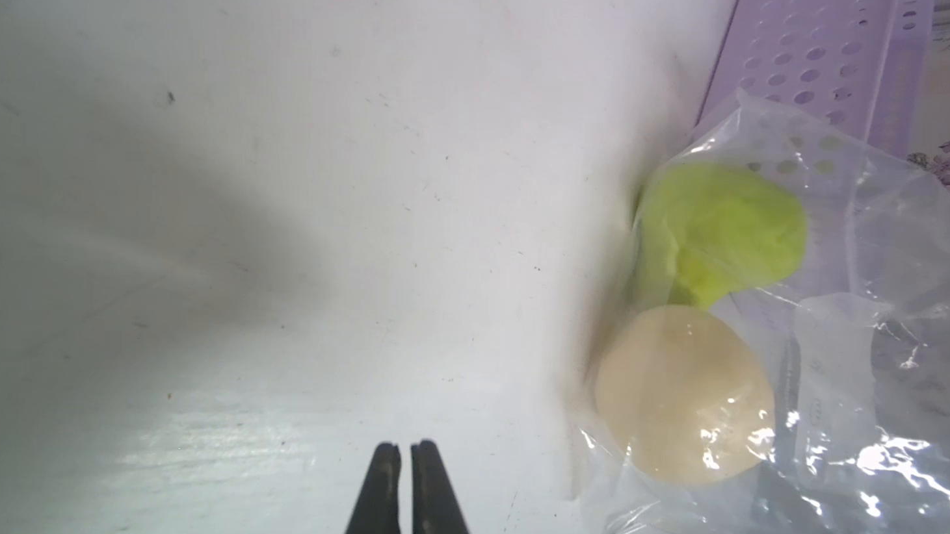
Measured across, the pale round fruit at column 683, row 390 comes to three inches.
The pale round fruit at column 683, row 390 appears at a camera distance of seven inches.
